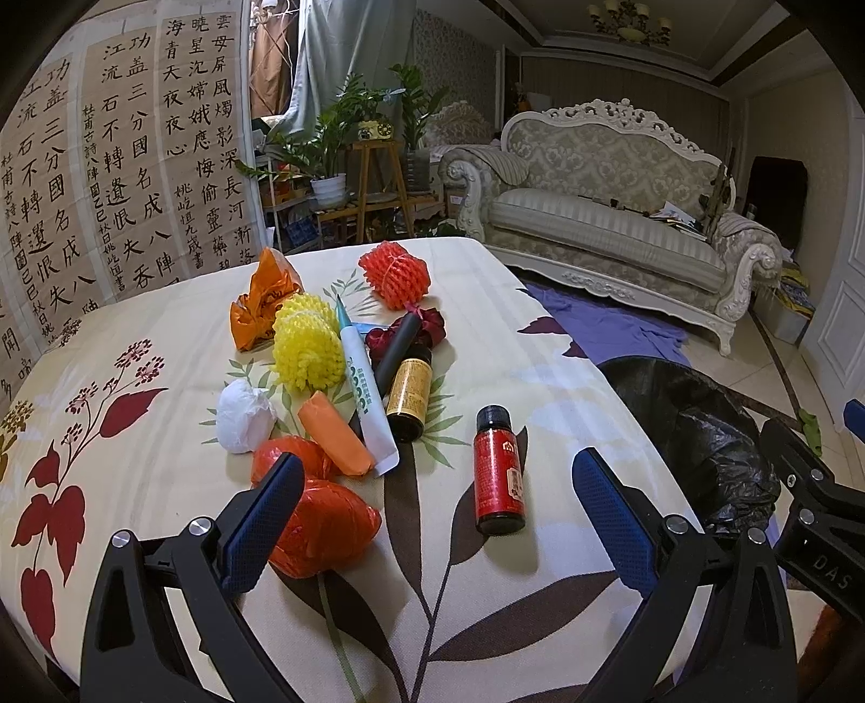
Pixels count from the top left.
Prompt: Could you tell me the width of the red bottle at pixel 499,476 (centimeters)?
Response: Roughly 2.4 cm

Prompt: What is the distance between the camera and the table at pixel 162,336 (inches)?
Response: Roughly 11.1 in

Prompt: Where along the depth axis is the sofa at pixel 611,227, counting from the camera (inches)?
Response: Roughly 51.1 in

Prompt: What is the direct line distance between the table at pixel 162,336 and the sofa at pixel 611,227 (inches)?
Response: Roughly 64.2 in

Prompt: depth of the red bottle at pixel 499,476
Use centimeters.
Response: Roughly 14.6 cm

